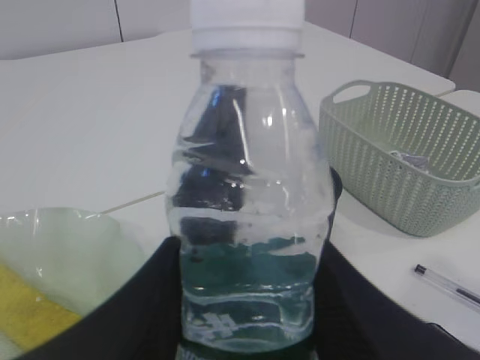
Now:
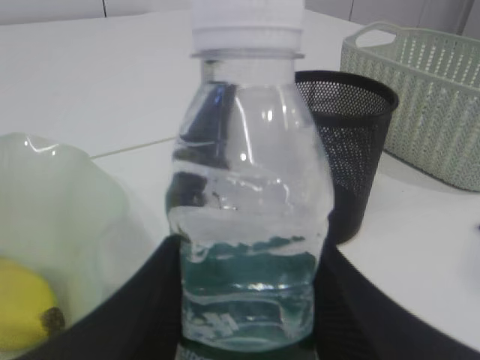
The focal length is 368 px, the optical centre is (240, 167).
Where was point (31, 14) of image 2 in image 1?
[57, 43]
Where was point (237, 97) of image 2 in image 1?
moved
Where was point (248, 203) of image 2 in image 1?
moved
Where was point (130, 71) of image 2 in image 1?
[146, 109]
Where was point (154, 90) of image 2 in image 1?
[167, 130]
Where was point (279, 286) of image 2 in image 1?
moved
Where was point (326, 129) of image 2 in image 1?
hidden
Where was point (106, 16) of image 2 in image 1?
[122, 42]
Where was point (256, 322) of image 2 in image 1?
moved
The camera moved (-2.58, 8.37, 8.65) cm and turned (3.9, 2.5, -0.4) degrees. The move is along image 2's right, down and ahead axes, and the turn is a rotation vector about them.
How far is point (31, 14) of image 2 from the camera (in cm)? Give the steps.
In image 1: (57, 43)
Lens distortion: small
Without the rotation = (57, 43) rotated by (-3.9, -2.5, 0.4) degrees = (41, 67)
Parallax in y = 67 - 14 = 53 px
Pixels from centre = 67 - 167 = -100 px
Depth = (focal length · move down - pixels from centre · move ahead) / parallax = (368 · 8.37 - (-100) · 8.65) / 53 = (3080.16 - (-865)) / 53 = 3945.16 / 53 = 74.4 cm
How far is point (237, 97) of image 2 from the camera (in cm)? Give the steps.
In image 1: it moved, so can't triangulate
Depth ≈ 10.1 cm
